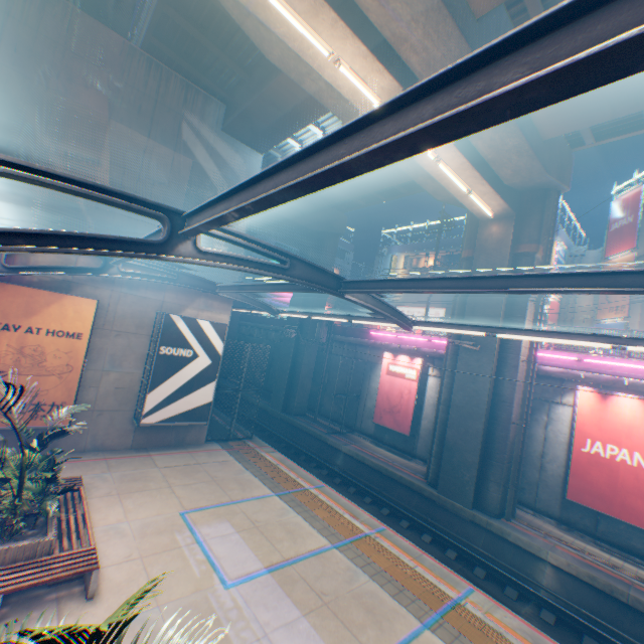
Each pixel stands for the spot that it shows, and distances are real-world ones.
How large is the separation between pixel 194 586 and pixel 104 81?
1567 cm

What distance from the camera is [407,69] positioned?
8.49 m

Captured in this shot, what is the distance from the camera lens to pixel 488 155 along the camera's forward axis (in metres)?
11.3

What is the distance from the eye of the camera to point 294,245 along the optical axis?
80.2 ft

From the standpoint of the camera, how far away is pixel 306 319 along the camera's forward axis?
78.5 feet

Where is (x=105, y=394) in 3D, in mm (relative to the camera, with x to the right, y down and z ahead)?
(-8150, 2742, 12102)

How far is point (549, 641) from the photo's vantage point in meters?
7.08

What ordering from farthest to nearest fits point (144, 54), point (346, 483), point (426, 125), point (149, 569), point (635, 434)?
point (346, 483)
point (144, 54)
point (635, 434)
point (149, 569)
point (426, 125)

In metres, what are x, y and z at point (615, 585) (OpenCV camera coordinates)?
(8.81, 7.90, 9.67)

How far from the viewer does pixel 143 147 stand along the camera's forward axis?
12344 mm

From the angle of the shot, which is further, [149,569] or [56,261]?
[56,261]

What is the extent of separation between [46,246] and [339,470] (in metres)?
17.2

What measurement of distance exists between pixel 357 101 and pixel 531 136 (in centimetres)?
610

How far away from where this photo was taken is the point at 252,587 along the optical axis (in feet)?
23.0

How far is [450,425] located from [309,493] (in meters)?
6.82

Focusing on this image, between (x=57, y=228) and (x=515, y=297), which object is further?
(x=515, y=297)

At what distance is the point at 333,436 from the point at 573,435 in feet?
39.3

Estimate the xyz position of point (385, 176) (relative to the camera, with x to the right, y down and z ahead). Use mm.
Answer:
(3062, -6967, 15430)

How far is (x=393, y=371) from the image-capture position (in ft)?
63.5

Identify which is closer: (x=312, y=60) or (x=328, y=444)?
(x=312, y=60)

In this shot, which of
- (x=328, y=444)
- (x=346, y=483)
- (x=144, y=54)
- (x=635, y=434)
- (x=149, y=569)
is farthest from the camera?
(x=328, y=444)

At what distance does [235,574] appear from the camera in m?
7.29

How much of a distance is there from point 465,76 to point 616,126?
52.4ft
